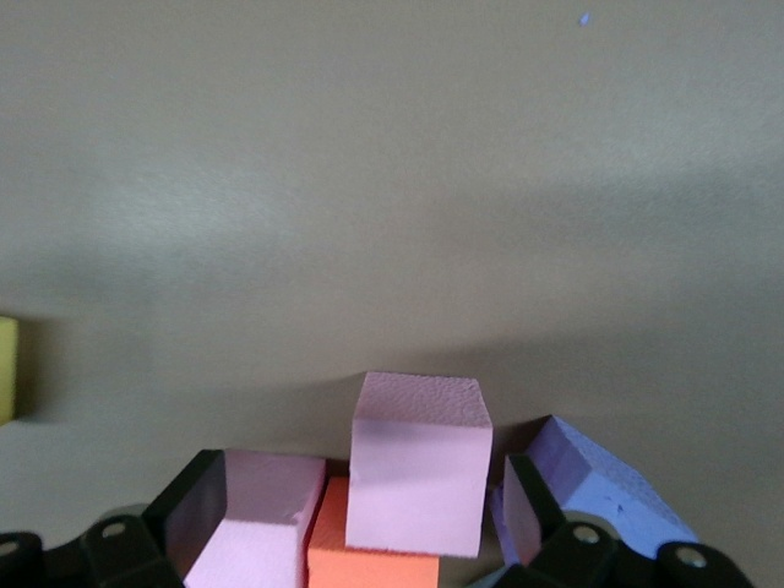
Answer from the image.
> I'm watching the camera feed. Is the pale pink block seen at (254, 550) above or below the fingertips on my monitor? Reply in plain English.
In the photo, the pale pink block seen at (254, 550) is below the fingertips.
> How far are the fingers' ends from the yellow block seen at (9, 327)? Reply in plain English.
The distance separating the yellow block seen at (9, 327) from the fingertips is 22.9 cm.
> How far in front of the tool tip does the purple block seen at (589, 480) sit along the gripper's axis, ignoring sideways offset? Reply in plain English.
The approach depth from the fingertips to the purple block seen at (589, 480) is about 3.6 cm.
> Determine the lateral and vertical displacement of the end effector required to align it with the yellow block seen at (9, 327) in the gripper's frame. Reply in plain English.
The sideways and vertical offset from the gripper's axis to the yellow block seen at (9, 327) is 20.3 cm left and 3.8 cm up.
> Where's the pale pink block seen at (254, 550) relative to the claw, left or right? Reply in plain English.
With respect to the fingers, the pale pink block seen at (254, 550) is located on the left.
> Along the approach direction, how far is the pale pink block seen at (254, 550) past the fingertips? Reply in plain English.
The pale pink block seen at (254, 550) lies ahead of the gripper tips, along the gripper axis, by 4.2 cm.
